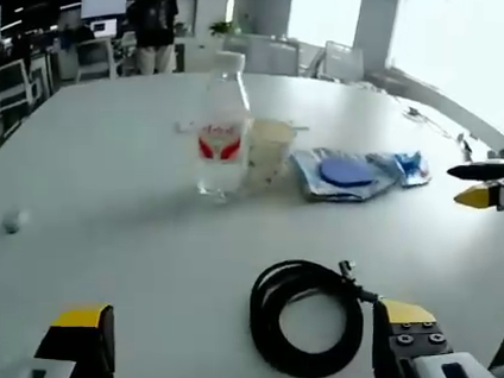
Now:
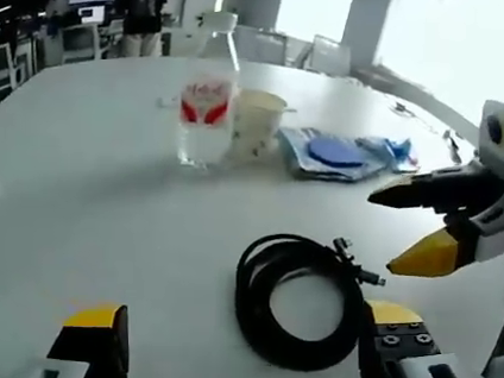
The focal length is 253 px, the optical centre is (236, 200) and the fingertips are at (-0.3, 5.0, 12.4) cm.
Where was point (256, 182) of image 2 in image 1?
[270, 207]
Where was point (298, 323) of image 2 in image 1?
[304, 338]
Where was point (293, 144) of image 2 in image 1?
[304, 168]
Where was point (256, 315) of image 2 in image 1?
[268, 331]
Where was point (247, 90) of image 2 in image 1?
[260, 120]
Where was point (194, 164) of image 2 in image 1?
[212, 193]
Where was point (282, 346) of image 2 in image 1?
[288, 358]
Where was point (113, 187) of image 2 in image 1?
[138, 217]
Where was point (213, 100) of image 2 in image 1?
[226, 139]
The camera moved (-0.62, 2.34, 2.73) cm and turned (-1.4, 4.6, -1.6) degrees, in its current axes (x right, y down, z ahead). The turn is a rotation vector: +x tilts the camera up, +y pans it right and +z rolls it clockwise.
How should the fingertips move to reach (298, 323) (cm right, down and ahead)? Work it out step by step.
Same point in image 1: (304, 338)
Lens distortion: too large to triangulate
Depth ≈ 16.5 cm
Right of the camera ≈ 4.5 cm
Down from the camera ≈ 9.0 cm
From the fingertips = (right, down, depth) - fingertips = (4.5, 9.0, 16.5) - (-0.3, 5.0, 12.4) = (4.8, 4.0, 4.1) cm
Between the fingers? no
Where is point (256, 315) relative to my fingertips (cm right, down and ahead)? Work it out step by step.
Same point in image 1: (268, 331)
Lens distortion: too large to triangulate
Depth ≈ 16.1 cm
Right of the camera ≈ 1.3 cm
Down from the camera ≈ 7.9 cm
From the fingertips = (right, down, depth) - fingertips = (1.3, 7.9, 16.1) - (-0.3, 5.0, 12.4) = (1.6, 2.9, 3.7) cm
Between the fingers? no
